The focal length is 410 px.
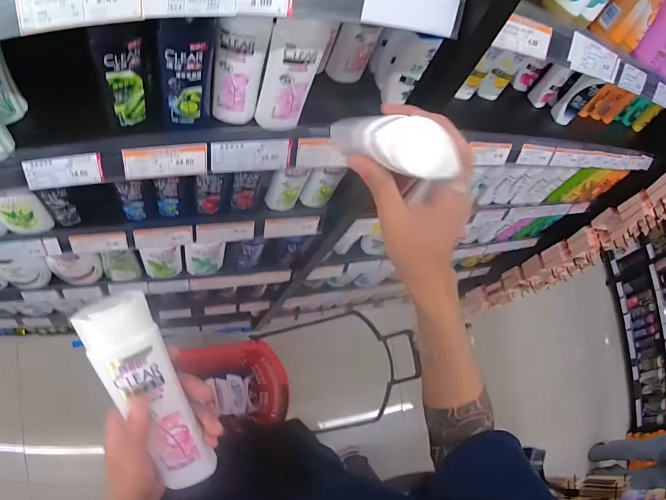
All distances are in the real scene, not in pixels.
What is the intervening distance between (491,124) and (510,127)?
0.06 metres

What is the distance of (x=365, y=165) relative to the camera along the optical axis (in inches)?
11.16

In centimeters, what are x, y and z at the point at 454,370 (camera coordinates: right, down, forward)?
(12.4, 11.5, 37.7)

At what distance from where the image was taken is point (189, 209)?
588mm

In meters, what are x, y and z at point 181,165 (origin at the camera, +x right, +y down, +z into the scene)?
(-0.168, -0.096, 0.431)

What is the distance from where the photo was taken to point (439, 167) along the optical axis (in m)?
0.24

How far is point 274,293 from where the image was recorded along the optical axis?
116.2 centimetres

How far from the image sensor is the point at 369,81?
555 millimetres

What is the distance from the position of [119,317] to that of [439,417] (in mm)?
333

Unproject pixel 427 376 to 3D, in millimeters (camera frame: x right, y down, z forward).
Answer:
(103, 128, 403)

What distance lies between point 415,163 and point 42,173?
39.4 centimetres

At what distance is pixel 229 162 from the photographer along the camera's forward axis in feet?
1.48

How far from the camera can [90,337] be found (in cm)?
24.1

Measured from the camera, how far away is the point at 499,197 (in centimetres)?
85.9

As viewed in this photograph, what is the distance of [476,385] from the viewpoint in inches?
15.37

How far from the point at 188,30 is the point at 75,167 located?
20.3cm

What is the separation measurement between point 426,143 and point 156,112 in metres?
0.30

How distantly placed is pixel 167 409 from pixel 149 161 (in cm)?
27.3
